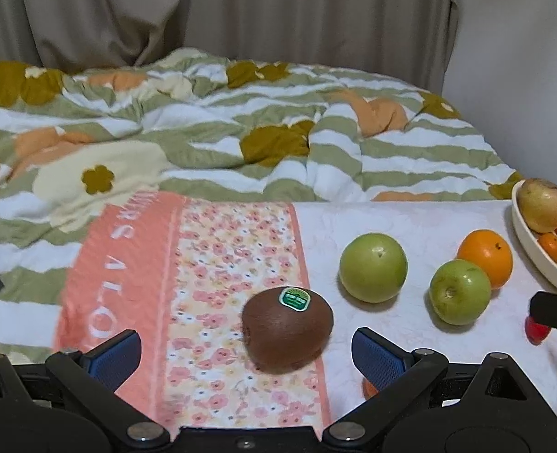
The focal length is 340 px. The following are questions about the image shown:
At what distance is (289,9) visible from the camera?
3.790ft

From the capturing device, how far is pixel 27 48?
3.021 feet

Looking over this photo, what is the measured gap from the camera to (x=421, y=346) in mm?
239

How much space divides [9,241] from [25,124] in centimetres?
38.0

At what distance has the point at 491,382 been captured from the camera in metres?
0.078

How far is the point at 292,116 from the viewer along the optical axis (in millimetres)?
846

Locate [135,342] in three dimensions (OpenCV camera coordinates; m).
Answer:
(-0.058, 0.047, 0.124)

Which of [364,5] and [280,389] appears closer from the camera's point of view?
[280,389]

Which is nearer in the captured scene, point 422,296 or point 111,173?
point 422,296

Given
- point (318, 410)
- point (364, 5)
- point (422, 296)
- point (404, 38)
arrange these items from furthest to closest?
point (404, 38) → point (364, 5) → point (422, 296) → point (318, 410)

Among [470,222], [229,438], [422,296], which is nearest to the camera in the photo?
[229,438]

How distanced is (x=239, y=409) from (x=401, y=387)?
150 mm

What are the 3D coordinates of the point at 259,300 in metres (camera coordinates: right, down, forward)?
(-0.012, 0.047, 0.215)

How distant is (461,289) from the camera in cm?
23.3

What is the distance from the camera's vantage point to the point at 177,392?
0.649 feet

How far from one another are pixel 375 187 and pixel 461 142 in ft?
1.370

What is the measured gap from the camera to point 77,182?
575 mm

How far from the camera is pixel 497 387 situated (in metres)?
0.081

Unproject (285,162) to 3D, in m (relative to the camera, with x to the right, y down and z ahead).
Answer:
(0.014, -0.123, 0.648)

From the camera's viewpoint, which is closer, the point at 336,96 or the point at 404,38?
the point at 336,96

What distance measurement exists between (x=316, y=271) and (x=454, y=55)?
136.0 centimetres

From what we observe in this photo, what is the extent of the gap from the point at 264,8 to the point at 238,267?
123.3cm

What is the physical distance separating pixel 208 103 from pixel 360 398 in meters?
0.866
